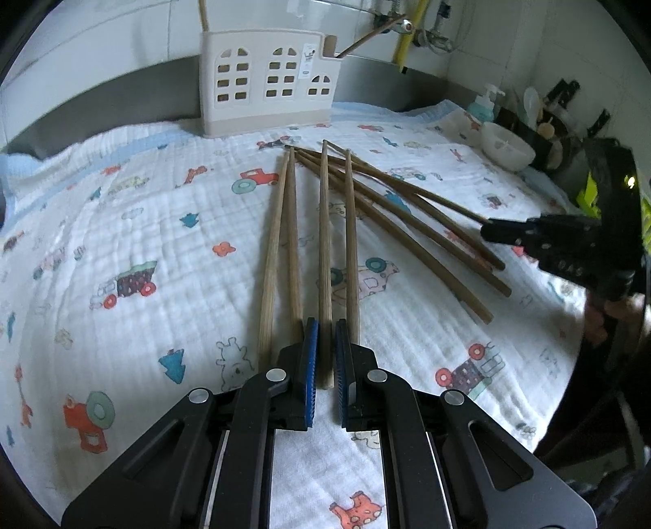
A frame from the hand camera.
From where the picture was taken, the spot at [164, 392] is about 9.0 centimeters away.
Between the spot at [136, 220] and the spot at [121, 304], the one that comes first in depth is the spot at [121, 304].
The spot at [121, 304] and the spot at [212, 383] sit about 7.9 centimeters from each other.
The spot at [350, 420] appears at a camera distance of 6.5 centimeters.
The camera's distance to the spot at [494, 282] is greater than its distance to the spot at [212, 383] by 6.3 centimeters.
